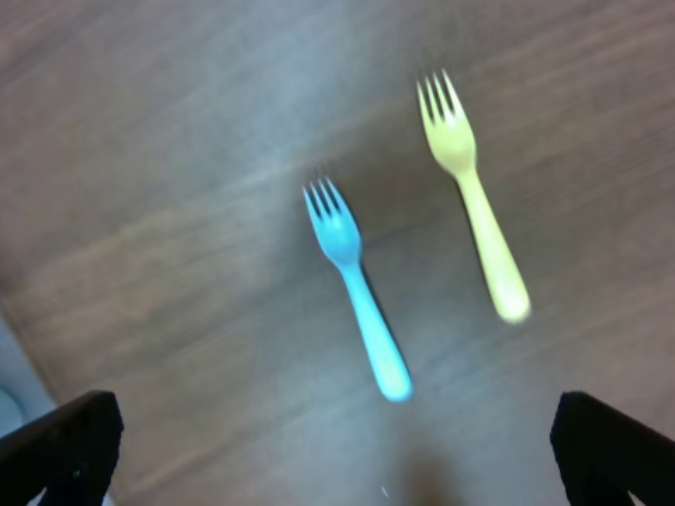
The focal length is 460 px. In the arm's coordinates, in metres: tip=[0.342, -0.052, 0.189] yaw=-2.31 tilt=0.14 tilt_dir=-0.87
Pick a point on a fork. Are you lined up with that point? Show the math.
Fork: pixel (335, 225)
Going straight down, the gripper lands at: (326, 218)
Error right in the picture ≈ 0.005 m
Error up in the picture ≈ -0.004 m
Picture right, in the arm's axes = (cos(yaw), sin(yaw)) = (cos(-2.31), sin(-2.31)) = (-0.674, -0.739)
Picture up, in the arm's axes = (-sin(yaw), cos(yaw)) = (0.739, -0.674)
Move = error right · picture right + error up · picture up = 0.005 · (-0.674, -0.739) + (-0.004) · (0.739, -0.674) = (-0.006, -0.001) m
Target = tip + move = (0.342, -0.052) + (-0.006, -0.001) = (0.336, -0.053) m
Distance to move = √((-0.006)² + (-0.001)²) = 0.006 m
Lined up (within 0.02 m)? 0.006 < 0.02, so yes
